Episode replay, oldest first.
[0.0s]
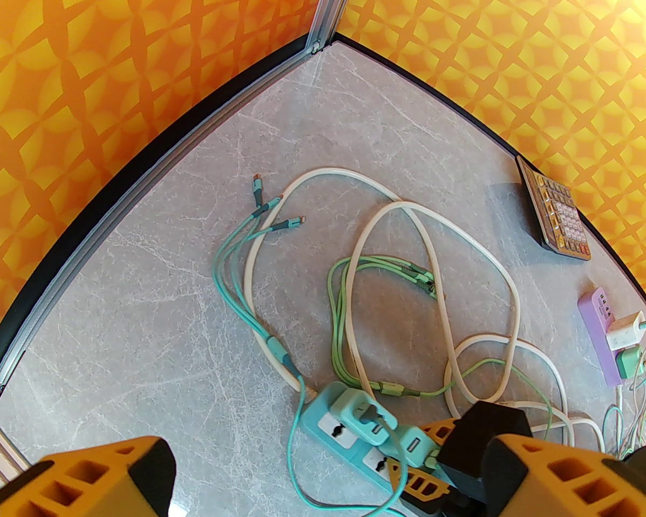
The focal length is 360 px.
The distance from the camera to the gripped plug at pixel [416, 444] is 22.6 centimetres.
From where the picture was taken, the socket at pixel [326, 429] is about 26.3 centimetres away.
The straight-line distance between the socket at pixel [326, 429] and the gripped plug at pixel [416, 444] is 7.4 centimetres.
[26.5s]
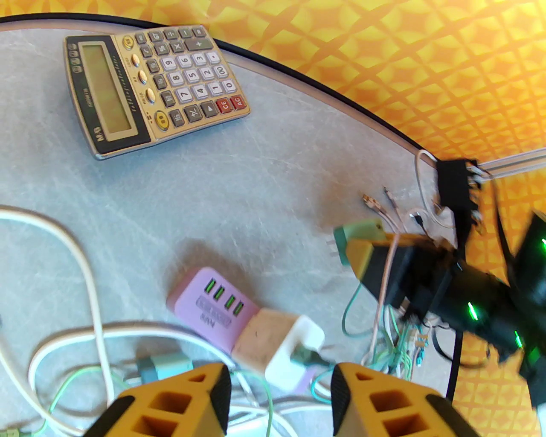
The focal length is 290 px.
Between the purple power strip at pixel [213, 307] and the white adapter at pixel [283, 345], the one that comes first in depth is the white adapter.
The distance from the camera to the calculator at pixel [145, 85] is 21.2 centimetres.
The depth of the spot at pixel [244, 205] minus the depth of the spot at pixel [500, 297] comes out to 10.5 centimetres.
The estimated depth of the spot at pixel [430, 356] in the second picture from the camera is 45.9 centimetres.
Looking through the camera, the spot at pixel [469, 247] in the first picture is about 41.5 centimetres away.
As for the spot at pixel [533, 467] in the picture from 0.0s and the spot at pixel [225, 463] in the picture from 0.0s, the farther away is the spot at pixel [225, 463] in the picture from 0.0s.
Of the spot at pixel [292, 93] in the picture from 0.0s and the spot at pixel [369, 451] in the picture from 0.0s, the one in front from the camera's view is the spot at pixel [369, 451] in the picture from 0.0s.
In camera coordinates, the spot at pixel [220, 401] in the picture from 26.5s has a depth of 7.3 centimetres.
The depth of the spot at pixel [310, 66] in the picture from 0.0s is 47.7 centimetres.
